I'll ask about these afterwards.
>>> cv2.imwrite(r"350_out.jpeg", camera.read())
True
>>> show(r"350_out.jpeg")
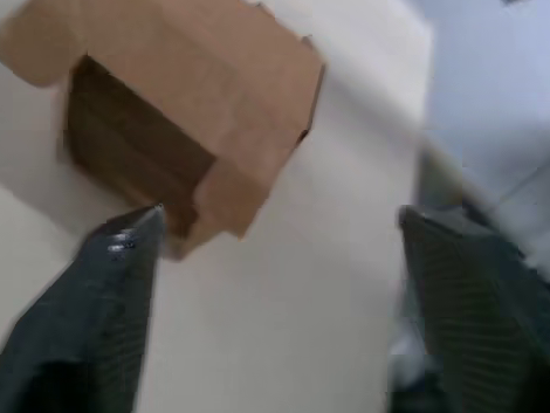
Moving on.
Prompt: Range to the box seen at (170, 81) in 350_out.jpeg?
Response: ~15.1 cm

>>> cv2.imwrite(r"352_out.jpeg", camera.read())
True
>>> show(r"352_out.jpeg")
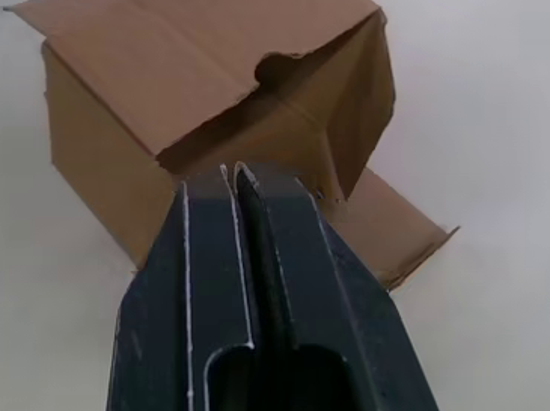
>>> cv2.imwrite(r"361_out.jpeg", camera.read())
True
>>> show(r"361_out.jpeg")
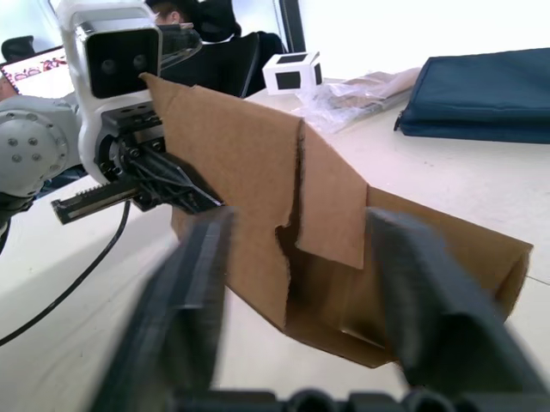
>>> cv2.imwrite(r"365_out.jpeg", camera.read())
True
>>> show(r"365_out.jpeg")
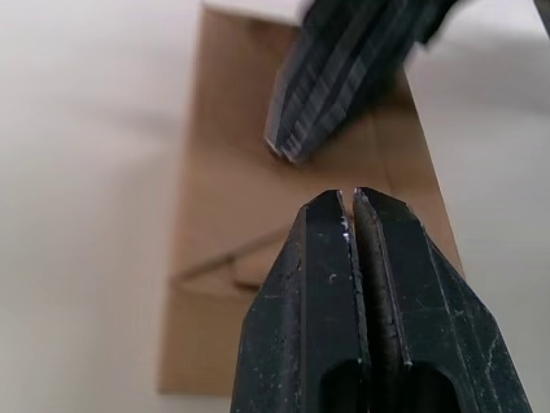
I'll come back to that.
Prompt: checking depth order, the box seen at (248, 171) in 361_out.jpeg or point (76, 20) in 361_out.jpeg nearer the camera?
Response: the box seen at (248, 171) in 361_out.jpeg

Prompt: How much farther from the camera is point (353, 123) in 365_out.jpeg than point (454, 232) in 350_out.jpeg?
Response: 5.6 cm

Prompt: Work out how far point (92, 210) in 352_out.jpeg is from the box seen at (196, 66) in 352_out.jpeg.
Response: ~7.8 cm

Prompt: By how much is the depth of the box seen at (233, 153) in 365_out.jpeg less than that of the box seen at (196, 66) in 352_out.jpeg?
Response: 6.2 cm

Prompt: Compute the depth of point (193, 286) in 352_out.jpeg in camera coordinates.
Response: ~6.6 cm

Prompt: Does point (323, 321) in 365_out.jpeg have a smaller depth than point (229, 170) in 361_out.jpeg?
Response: yep

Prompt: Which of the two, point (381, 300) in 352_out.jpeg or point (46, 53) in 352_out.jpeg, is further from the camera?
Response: point (46, 53) in 352_out.jpeg

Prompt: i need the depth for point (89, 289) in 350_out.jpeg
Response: ~6.2 cm

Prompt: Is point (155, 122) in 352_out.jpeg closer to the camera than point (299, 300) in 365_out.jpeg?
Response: nope

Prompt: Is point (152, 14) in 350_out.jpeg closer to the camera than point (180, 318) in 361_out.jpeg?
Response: nope

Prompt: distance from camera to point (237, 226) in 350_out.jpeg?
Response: ~16.5 cm

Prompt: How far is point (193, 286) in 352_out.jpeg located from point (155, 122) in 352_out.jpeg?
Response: ~11.4 cm

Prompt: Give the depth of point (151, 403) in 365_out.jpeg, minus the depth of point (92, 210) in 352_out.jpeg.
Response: -8.7 cm

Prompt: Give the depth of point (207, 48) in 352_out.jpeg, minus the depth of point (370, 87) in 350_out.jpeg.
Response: -20.1 cm

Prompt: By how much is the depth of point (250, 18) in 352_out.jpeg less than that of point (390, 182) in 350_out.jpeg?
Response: 12.0 cm

